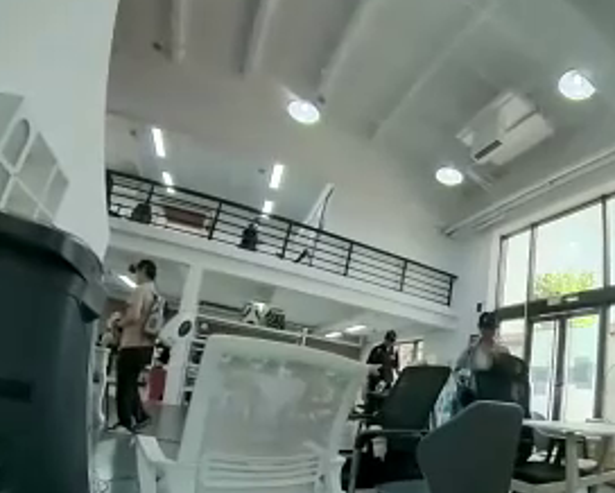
Q: how far apart the surface at (514, 166) and the surface at (380, 215)
(Unit: cm)
A: Roughly 262 cm
Q: Along the viewing direction, how far away is the surface at (514, 166) (cm)?
A: Roughly 528 cm
Q: Please verify whether the lens is less than 200 cm from the surface at (213, 98). (yes/no)
A: No
